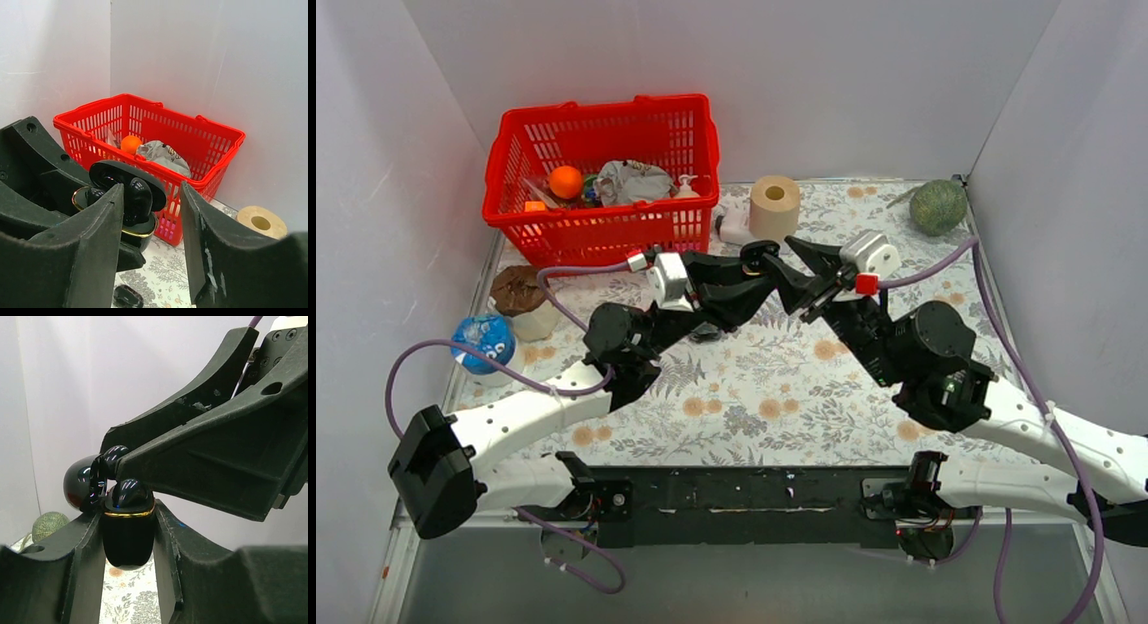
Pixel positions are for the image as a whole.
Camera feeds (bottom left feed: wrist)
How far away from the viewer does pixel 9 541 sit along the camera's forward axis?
2.571 ft

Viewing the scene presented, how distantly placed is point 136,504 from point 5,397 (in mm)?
781

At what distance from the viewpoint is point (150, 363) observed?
0.641 m

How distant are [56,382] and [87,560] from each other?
76.9 centimetres

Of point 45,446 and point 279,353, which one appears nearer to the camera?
point 279,353

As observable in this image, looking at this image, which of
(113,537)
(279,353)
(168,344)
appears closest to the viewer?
(113,537)

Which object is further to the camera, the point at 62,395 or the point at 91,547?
the point at 62,395

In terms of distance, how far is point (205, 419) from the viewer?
0.400ft

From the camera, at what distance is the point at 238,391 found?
170 mm

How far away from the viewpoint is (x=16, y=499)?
799 mm

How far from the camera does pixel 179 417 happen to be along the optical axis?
0.518 feet

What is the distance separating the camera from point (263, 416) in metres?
0.128

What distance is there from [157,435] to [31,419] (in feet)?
2.540

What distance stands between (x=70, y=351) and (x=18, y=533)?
2.005 feet

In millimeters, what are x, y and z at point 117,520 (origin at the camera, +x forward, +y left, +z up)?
(106, 15, -21)

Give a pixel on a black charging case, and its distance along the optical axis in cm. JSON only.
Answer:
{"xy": [128, 535], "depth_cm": 10.8}

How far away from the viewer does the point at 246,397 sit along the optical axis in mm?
123

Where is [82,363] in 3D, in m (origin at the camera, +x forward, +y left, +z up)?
(0.691, 0.201, 0.298)
